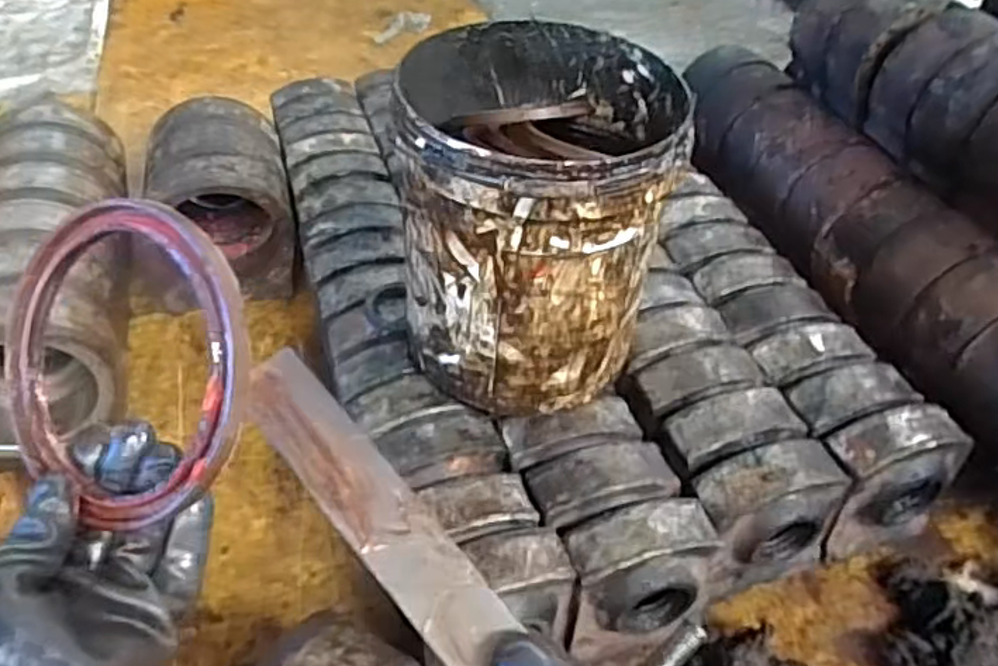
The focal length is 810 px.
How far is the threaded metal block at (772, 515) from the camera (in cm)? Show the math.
Edges: (820, 442), (712, 594)
Physical size ≈ 21.8 cm
Size in pixels = √((820 − 712)² + (594 − 442)²) = 186 px
Distance = focal length × physical size / size in pixels = 810 × 21.8 / 186 = 94.9 cm
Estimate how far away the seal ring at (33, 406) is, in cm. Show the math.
Edges: (126, 198), (126, 530)
Physical size ≈ 16.2 cm
Size in pixels = 530 − 198 = 332 px
Distance = focal length × physical size / size in pixels = 810 × 16.2 / 332 = 39.5 cm
